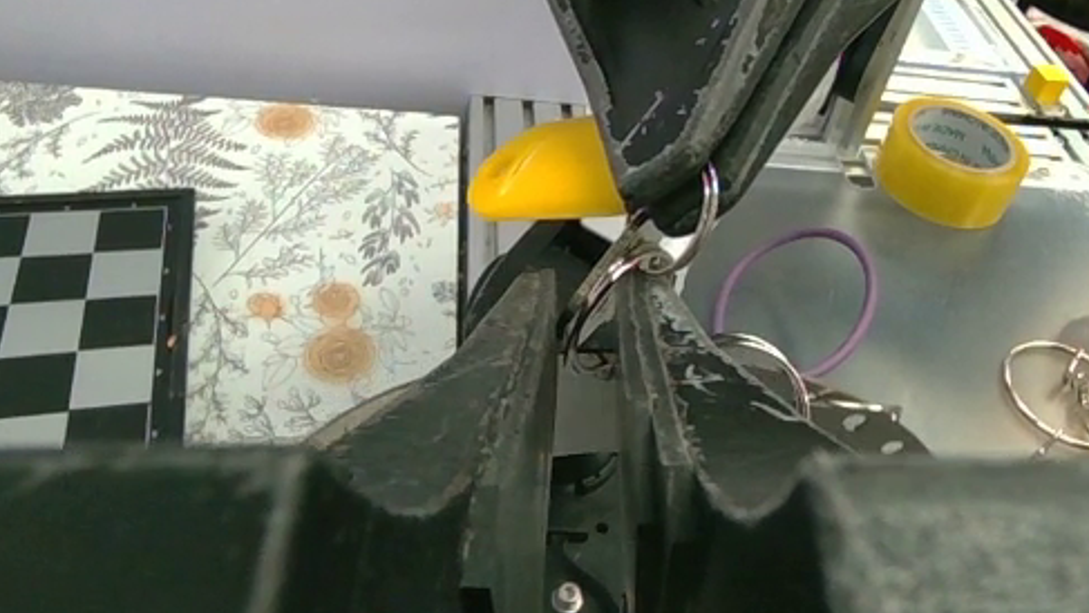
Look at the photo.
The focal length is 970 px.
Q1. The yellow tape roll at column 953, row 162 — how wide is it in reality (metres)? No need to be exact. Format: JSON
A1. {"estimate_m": 0.10}

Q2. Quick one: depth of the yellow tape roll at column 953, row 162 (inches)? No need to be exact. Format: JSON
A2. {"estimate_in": 29}

